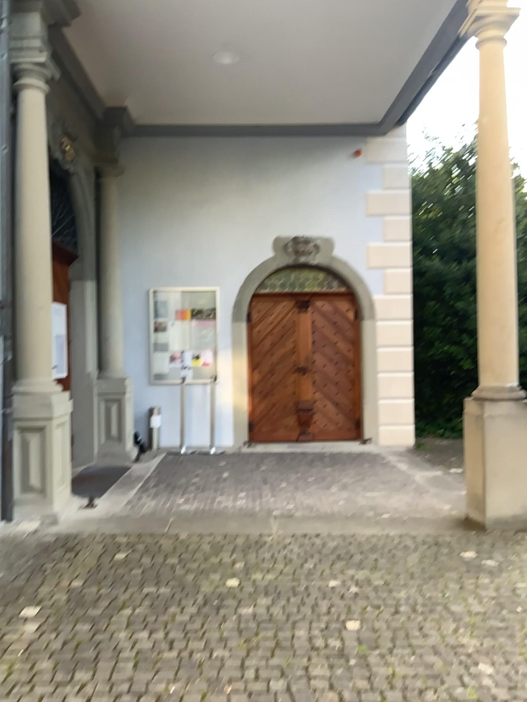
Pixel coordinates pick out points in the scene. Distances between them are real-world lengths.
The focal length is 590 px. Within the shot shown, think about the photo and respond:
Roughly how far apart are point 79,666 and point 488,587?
7.83ft

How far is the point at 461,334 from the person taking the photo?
474 centimetres

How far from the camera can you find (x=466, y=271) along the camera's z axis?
4.68m

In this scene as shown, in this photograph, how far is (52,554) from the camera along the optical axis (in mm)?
4004

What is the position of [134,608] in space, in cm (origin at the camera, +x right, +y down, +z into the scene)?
(-69, 143, 317)

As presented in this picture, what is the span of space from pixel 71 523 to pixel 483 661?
3.12 metres

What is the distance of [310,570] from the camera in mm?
3799

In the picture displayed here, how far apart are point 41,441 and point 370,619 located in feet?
9.34

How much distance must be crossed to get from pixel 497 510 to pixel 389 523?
35.2 inches

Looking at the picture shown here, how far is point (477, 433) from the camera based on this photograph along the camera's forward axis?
4168mm

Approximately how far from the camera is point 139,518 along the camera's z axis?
15.8 feet

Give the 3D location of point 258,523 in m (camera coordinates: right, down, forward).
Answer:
(-0.04, 1.47, 4.78)

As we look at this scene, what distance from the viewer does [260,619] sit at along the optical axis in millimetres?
3066

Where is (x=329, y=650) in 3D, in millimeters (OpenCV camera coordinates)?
(314, 1439, 2752)

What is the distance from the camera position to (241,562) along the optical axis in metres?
3.93

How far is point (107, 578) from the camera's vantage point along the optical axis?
142 inches
